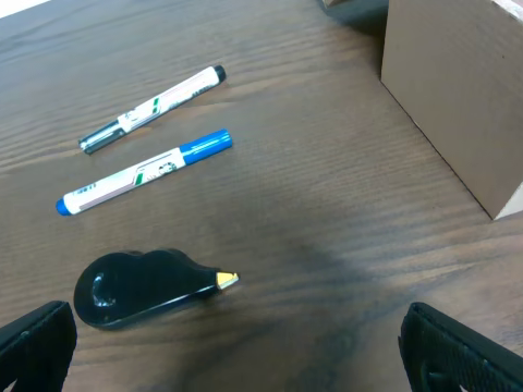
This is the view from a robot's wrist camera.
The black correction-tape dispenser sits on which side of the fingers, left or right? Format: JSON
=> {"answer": "left"}
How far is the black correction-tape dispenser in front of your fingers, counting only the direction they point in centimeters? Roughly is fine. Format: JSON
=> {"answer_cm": 9}
